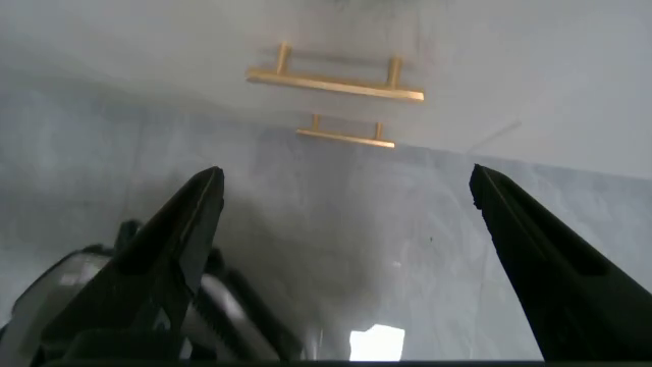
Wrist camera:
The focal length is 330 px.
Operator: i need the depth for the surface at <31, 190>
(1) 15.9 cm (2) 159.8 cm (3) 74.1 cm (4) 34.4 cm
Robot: (3)
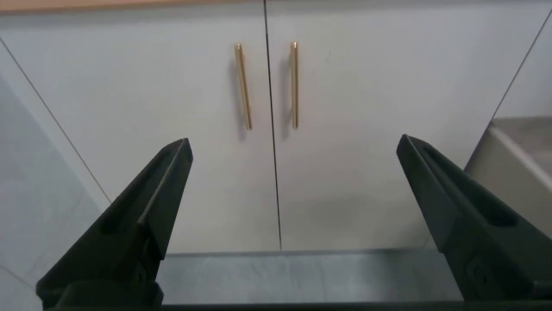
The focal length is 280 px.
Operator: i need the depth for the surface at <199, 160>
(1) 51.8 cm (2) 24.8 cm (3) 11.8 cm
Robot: (1)
